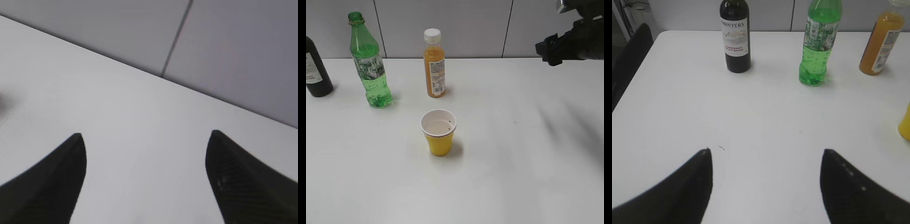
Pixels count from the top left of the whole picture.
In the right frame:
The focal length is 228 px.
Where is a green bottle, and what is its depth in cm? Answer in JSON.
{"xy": [815, 47], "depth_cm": 44.6}
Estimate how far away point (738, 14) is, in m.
0.444
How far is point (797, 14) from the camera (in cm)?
65.5
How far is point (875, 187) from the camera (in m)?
0.082
